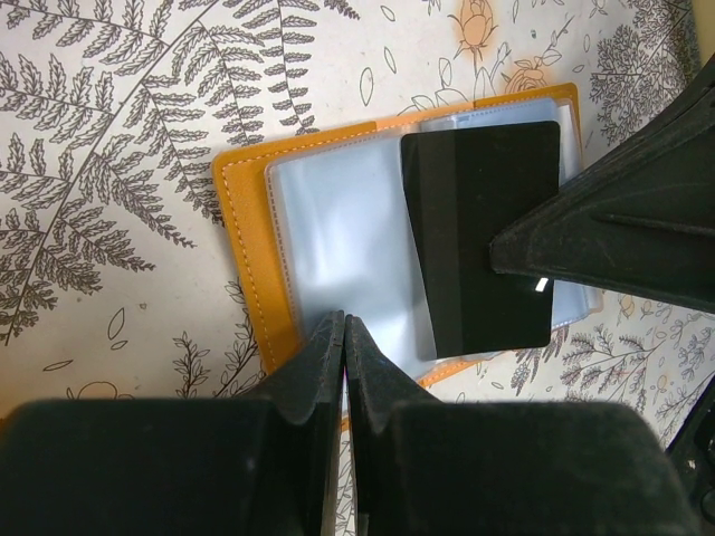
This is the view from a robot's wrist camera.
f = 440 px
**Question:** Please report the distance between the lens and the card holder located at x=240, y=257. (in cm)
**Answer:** Its depth is about 13.5 cm.

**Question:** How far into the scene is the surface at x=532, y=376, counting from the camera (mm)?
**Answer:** Approximately 208 mm.

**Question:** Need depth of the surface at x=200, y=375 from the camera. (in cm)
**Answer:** Close to 13.7 cm.

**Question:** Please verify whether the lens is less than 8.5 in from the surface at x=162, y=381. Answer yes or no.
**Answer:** Yes.

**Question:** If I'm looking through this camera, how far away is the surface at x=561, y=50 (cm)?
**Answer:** It's 18.8 cm away.

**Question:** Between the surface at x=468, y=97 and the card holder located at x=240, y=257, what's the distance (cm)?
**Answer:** Just about 10.7 cm.

